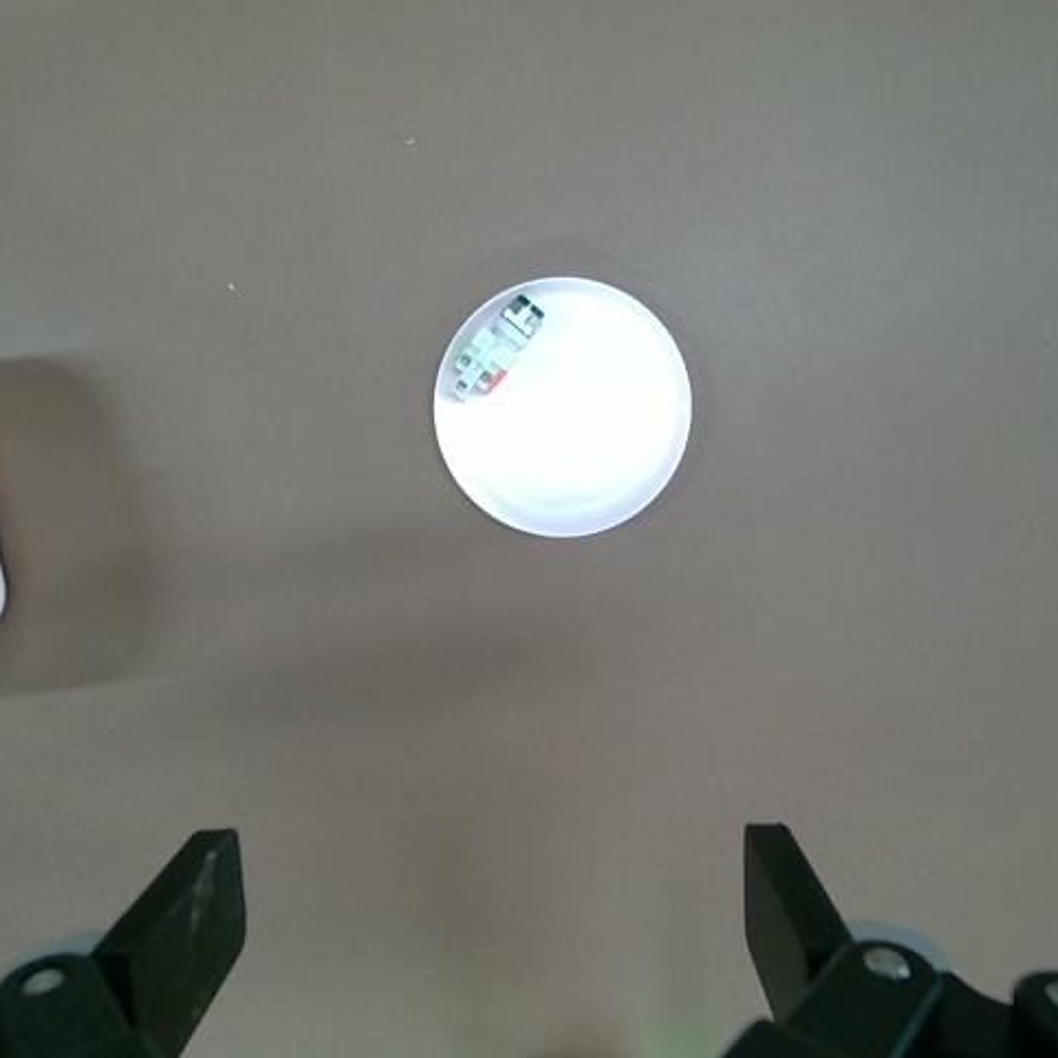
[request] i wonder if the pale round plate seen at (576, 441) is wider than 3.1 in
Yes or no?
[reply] Yes
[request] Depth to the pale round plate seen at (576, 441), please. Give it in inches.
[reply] About 24.6 in
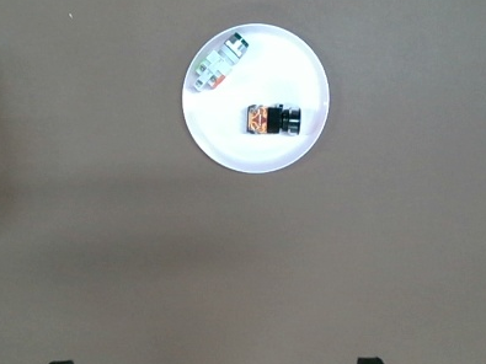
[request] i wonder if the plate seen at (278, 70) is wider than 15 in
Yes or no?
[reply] No
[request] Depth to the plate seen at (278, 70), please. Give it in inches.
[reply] About 23.7 in
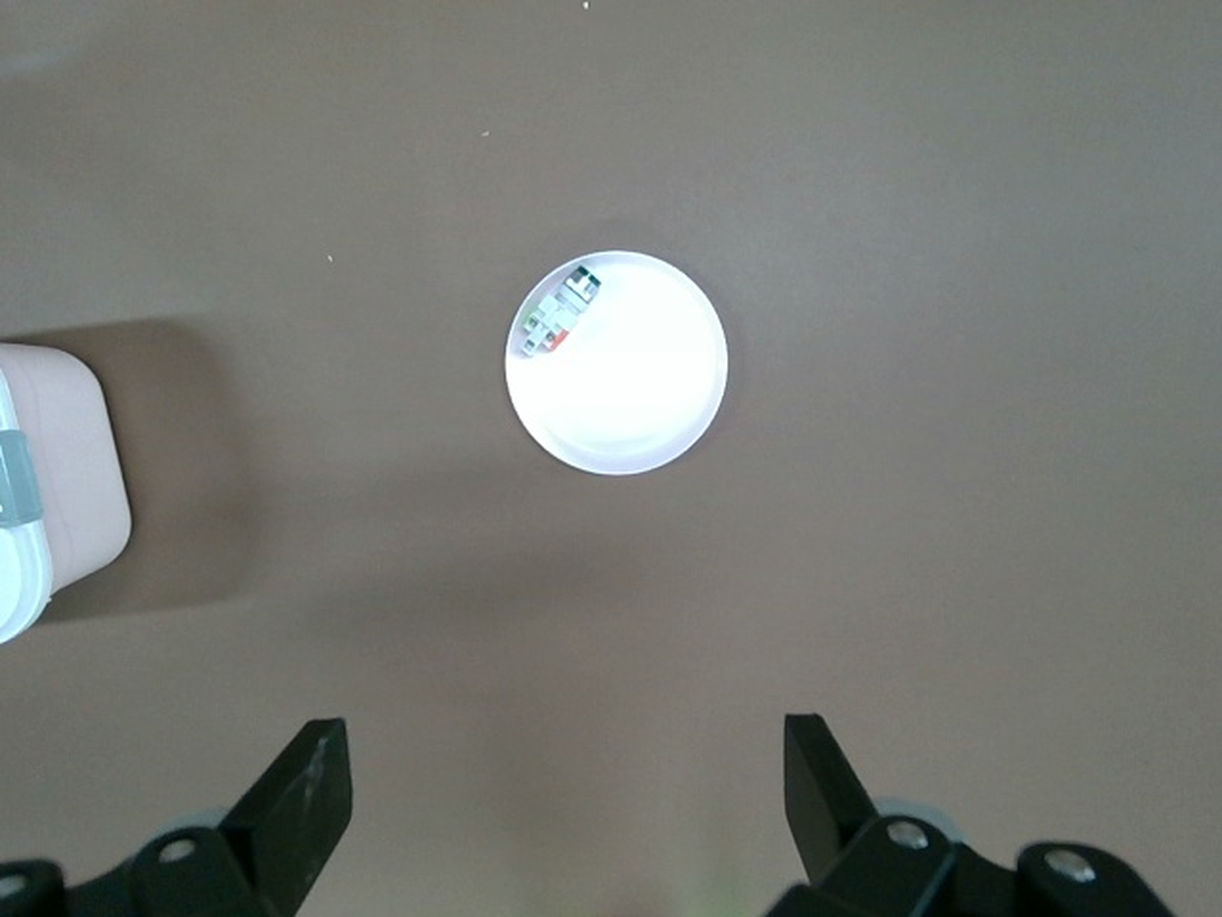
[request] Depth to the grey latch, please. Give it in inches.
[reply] About 19.7 in
